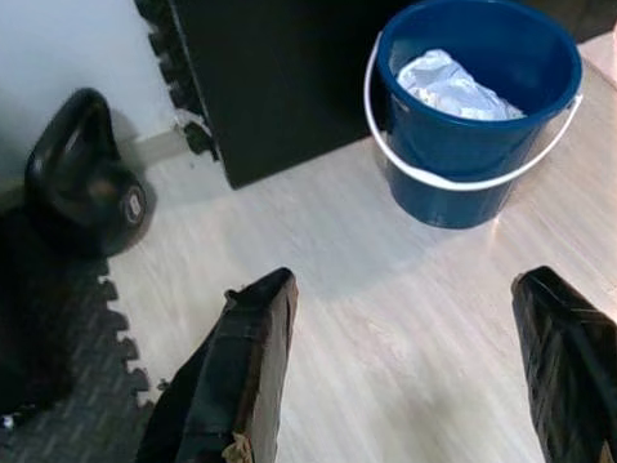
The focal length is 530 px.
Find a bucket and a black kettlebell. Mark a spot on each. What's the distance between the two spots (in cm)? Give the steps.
Bucket: pixel (481, 102), depth: about 85.8 cm
Black kettlebell: pixel (83, 179), depth: about 77.3 cm
Gap in the image plane: about 61.9 cm
Depth gap = 85.8 - 77.3 = 8.5 cm
Total distance = sqrt(gap in the image plane^2 + depth gap^2) = sqrt(61.9^2 + 8.5^2) = 62.5 cm
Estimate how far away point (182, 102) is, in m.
0.881
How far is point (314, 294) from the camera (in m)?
0.832
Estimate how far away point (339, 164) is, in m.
0.978
